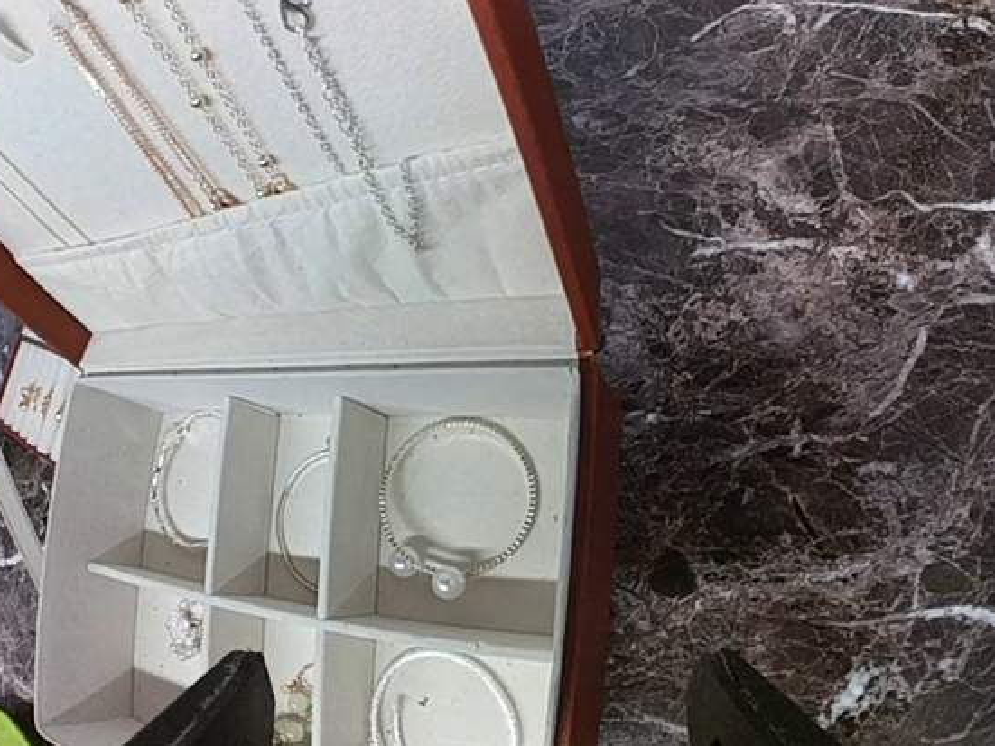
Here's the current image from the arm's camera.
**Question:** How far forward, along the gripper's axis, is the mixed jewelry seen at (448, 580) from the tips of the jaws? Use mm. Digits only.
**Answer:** 92

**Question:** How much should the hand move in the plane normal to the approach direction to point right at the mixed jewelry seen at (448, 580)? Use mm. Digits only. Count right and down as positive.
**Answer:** -11, 64

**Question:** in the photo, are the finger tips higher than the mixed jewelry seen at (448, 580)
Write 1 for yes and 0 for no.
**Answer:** 0

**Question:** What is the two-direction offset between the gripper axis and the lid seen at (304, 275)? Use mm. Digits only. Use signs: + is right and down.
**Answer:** -53, -37

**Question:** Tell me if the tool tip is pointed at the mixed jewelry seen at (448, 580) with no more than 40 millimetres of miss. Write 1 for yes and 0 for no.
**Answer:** 0

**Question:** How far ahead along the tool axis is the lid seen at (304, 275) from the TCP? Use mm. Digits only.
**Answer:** 113

